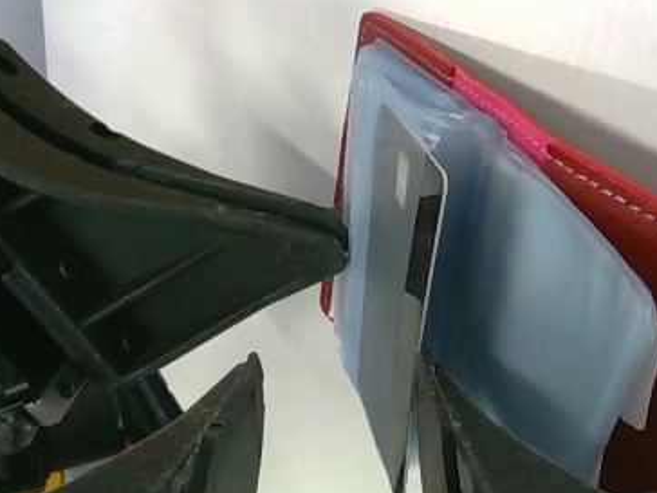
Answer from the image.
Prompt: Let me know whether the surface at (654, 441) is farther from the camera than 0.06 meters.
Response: yes

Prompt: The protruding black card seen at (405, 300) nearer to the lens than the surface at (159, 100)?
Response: yes

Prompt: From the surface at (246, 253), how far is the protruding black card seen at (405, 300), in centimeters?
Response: roughly 5.7 centimeters

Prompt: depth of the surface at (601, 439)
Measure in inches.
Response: It's 4.7 inches away.

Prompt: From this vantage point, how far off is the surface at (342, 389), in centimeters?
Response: Its depth is about 25.6 centimeters.

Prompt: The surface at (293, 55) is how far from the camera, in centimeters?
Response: Depth: 25.4 centimeters.

